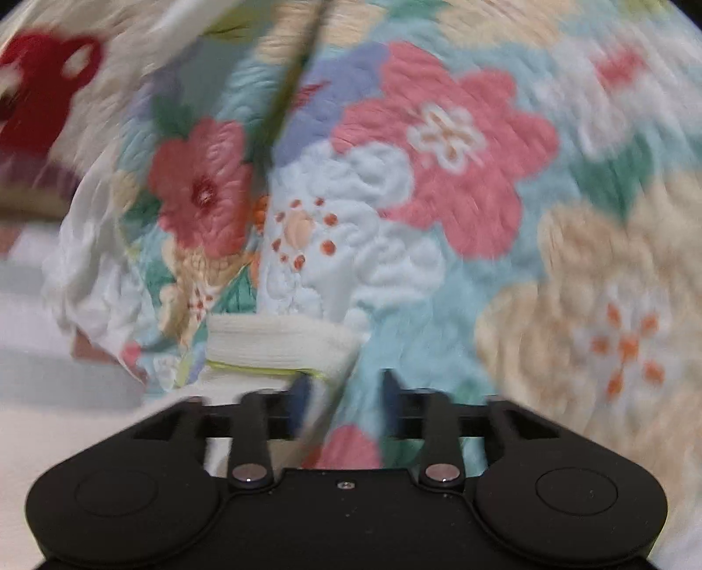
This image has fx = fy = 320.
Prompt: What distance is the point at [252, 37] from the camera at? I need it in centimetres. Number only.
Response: 28

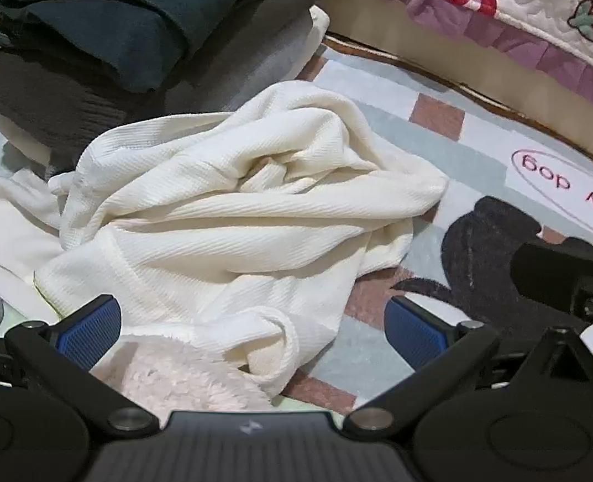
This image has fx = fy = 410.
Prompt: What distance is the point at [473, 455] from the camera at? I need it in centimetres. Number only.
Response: 5

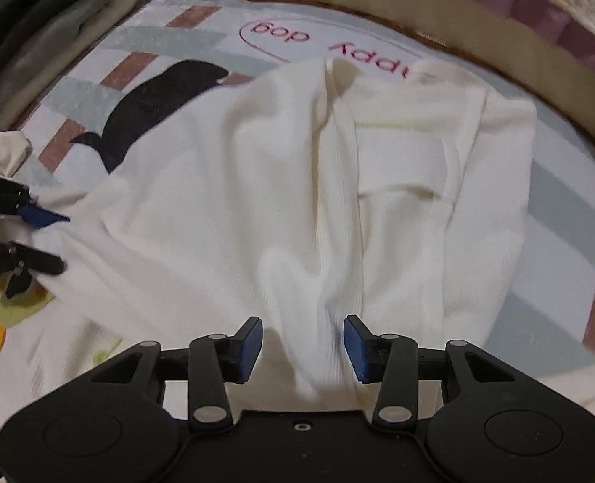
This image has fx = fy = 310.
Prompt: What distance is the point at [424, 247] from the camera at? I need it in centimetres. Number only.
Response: 17

